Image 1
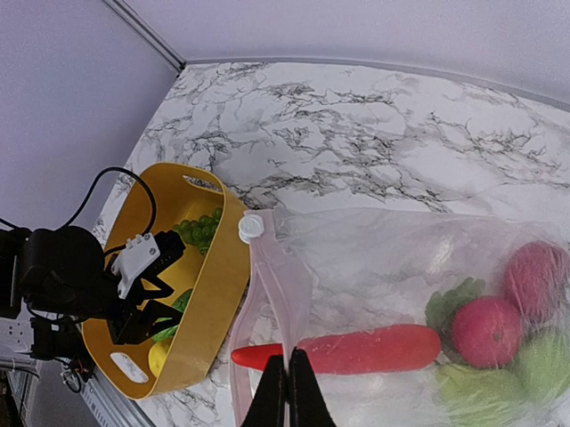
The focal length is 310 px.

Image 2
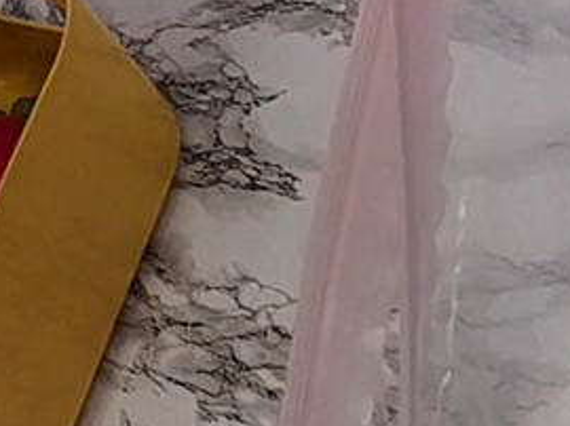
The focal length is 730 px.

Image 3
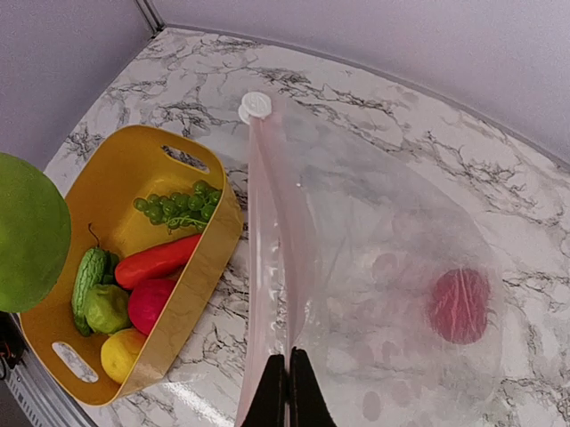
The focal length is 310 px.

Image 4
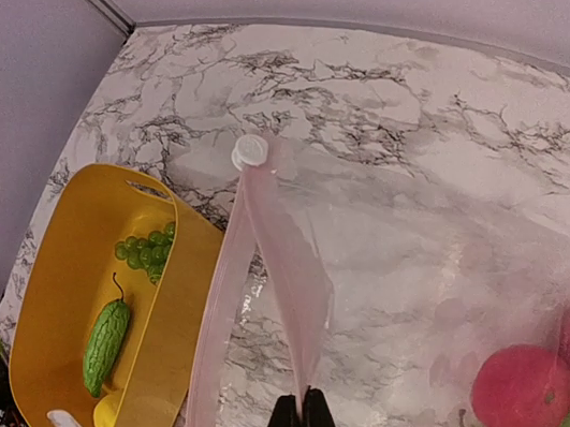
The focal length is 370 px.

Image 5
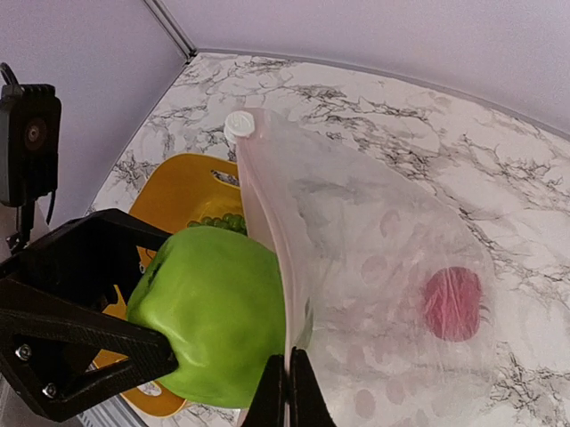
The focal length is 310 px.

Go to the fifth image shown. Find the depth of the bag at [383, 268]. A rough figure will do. The bag at [383, 268] appears at a camera distance of 35 centimeters.
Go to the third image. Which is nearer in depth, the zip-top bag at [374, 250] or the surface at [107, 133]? Looking at the zip-top bag at [374, 250] and the surface at [107, 133], the camera sits closer to the zip-top bag at [374, 250].
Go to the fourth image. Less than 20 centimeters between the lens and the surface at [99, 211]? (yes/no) No.
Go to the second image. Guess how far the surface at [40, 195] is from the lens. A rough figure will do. The image puts the surface at [40, 195] at a depth of 27 centimeters.
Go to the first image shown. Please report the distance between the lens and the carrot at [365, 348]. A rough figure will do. The depth at the carrot at [365, 348] is 22 centimeters.
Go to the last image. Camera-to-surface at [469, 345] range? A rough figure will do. Seen from the camera, the surface at [469, 345] lies at a depth of 29 centimeters.
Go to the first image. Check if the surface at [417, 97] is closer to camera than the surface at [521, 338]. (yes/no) No.
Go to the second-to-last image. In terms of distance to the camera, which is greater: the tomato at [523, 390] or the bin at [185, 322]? Between the bin at [185, 322] and the tomato at [523, 390], the one that lies farther from the camera is the bin.
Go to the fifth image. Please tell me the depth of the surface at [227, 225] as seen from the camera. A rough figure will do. The camera is separated from the surface at [227, 225] by 41 centimeters.
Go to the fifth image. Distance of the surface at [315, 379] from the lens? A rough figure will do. From where the picture was taken, the surface at [315, 379] is about 7 centimeters away.
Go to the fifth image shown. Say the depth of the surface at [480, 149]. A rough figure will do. The distance between the camera and the surface at [480, 149] comes out to 37 centimeters.
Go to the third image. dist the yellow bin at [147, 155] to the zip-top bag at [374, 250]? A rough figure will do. Measured in 3D, the distance from the yellow bin at [147, 155] to the zip-top bag at [374, 250] is 32 centimeters.
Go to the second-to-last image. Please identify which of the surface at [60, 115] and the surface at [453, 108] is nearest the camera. Between the surface at [60, 115] and the surface at [453, 108], the one closer to the camera is the surface at [453, 108].
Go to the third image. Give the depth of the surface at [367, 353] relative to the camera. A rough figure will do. The surface at [367, 353] is at a depth of 31 centimeters.
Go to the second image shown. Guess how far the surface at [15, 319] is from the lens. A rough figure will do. Seen from the camera, the surface at [15, 319] lies at a depth of 27 centimeters.
